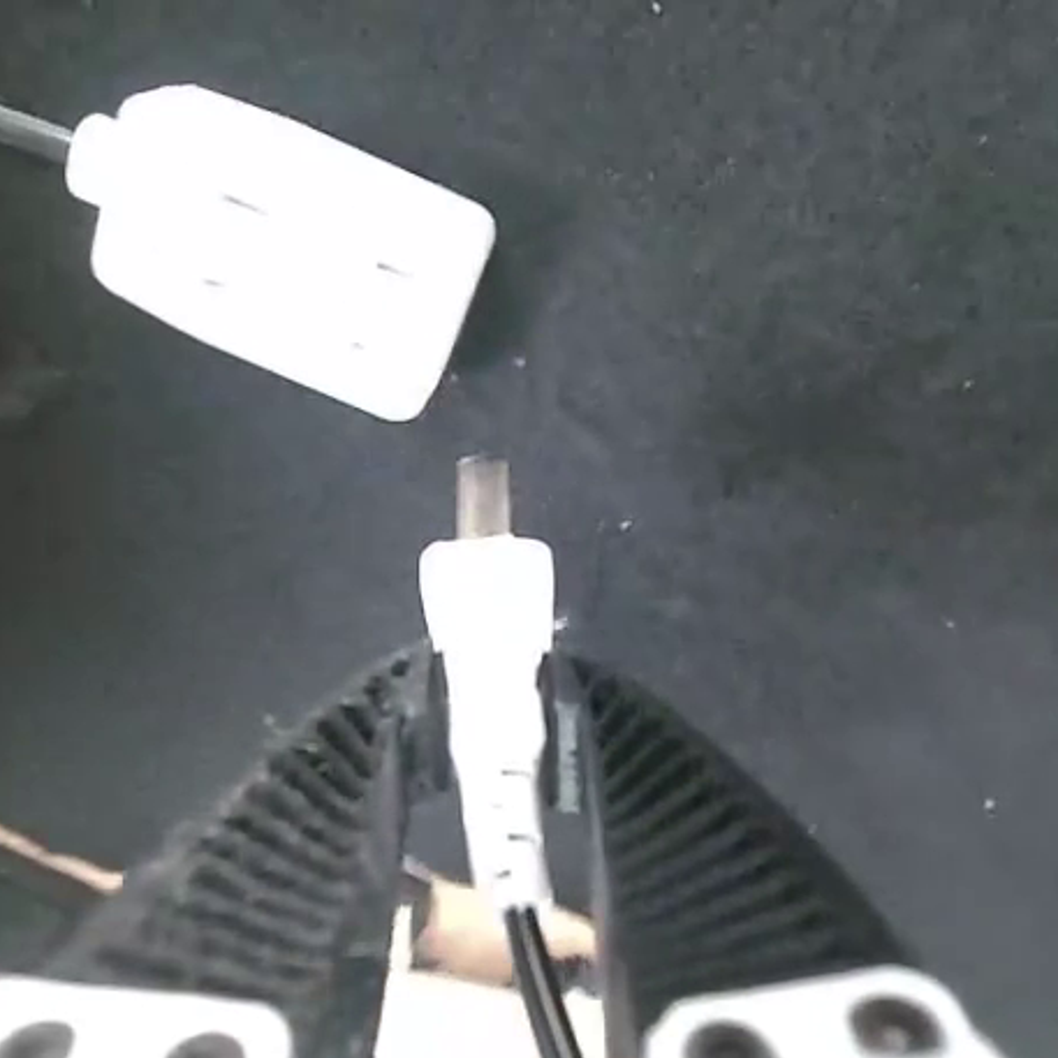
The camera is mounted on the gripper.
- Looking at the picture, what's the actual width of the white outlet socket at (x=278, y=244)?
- around 32 mm
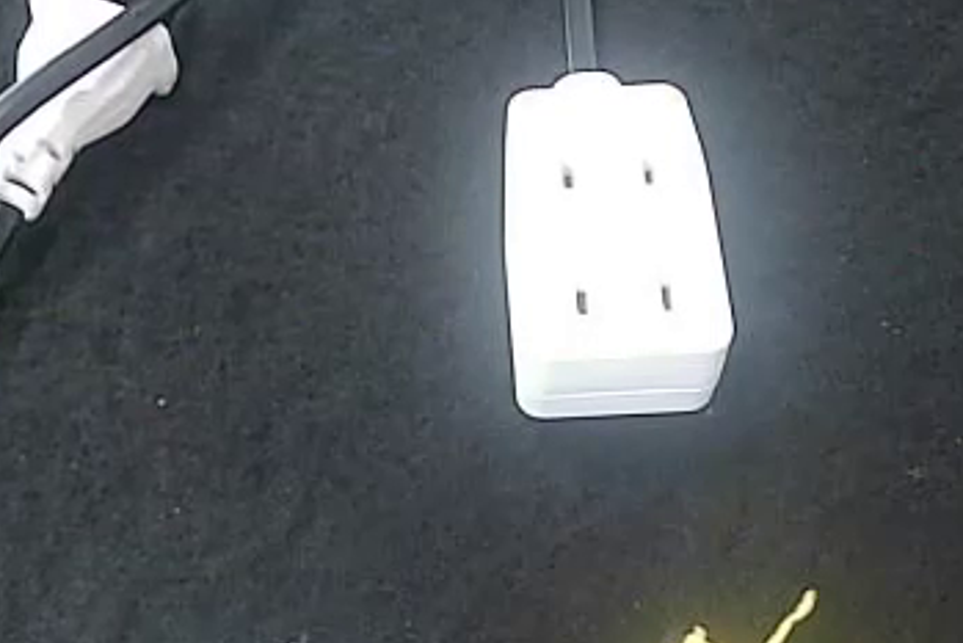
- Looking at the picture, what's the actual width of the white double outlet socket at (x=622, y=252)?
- around 30 mm
